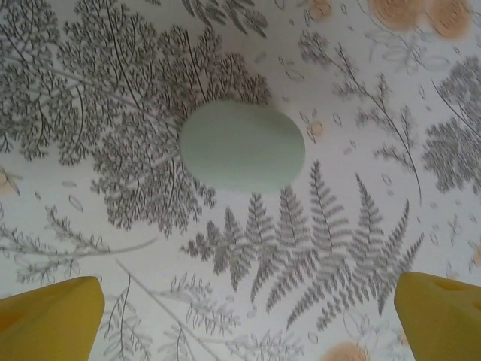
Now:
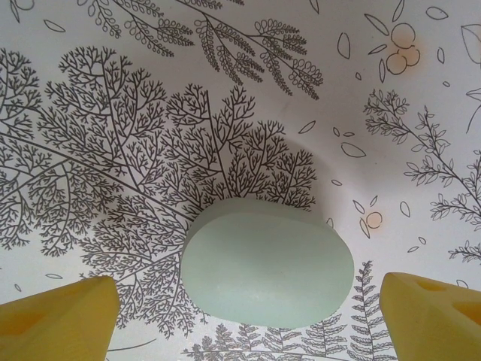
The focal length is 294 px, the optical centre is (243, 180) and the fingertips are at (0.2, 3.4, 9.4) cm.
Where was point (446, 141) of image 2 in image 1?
[357, 68]
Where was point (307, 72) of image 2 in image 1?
[256, 18]
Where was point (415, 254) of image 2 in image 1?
[350, 155]
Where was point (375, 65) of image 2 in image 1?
[301, 14]
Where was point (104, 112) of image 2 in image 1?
[110, 46]
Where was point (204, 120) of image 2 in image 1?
[186, 52]
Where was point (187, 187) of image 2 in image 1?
[176, 104]
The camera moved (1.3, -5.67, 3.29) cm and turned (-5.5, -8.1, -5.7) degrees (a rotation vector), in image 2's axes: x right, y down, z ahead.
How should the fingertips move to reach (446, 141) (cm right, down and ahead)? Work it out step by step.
In image 1: (357, 68)
Lens distortion: small
Corrected for the turn = (357, 68) rotated by (5.5, 8.1, 5.7) degrees = (428, 40)
Parallax in y = 40 - 141 = -101 px
Pixels from centre = 40 - 180 = -140 px
Depth = (focal length * move down - pixels from centre * move ahead) / parallax = (294 * (-5.67) - (-140) * 3.29) / (-101) = (-1666.98 - (-460.6)) / (-101) = -1206.38 / (-101) = 11.9 cm
Right of the camera = (x - centre x) * depth / focal length = (446 - 243) * 11.9 / 294 = 8.2 cm
Down from the camera = (y - centre y) * depth / focal length = (141 - 180) * 11.9 / 294 = -1.6 cm
Offset = (right, down, depth) - fingertips = (8.2, -1.6, 11.9) - (0.2, 3.4, 9.4) = (8.0, -5.0, 2.5) cm
Is that point where the fingertips would close? no
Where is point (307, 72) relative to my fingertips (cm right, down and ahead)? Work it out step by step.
In image 1: (256, 18)
Lens distortion: small
Corrected for the turn = (256, 18) rotated by (5.5, 8.1, 5.7) degrees = (319, -20)
Parallax in y = -20 - 72 = -92 px
Pixels from centre = -20 - 180 = -200 px
Depth = (focal length * move down - pixels from centre * move ahead) / parallax = (294 * (-5.67) - (-200) * 3.29) / (-92) = (-1666.98 - (-658)) / (-92) = -1008.98 / (-92) = 11.0 cm
Right of the camera = (x - centre x) * depth / focal length = (307 - 243) * 11.0 / 294 = 2.4 cm
Down from the camera = (y - centre y) * depth / focal length = (72 - 180) * 11.0 / 294 = -4.0 cm
Offset = (right, down, depth) - fingertips = (2.4, -4.0, 11.0) - (0.2, 3.4, 9.4) = (2.2, -7.4, 1.6) cm
Is that point where the fingertips would close? no
